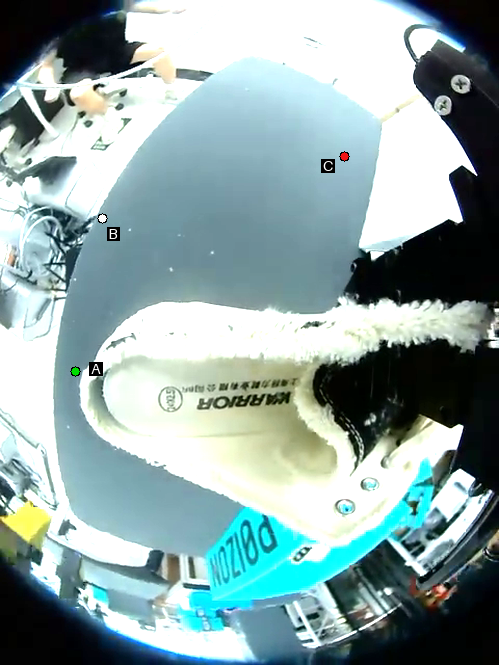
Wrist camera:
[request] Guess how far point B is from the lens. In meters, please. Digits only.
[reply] 0.206
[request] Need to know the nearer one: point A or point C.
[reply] point A
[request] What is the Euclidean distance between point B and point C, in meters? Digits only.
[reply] 0.383
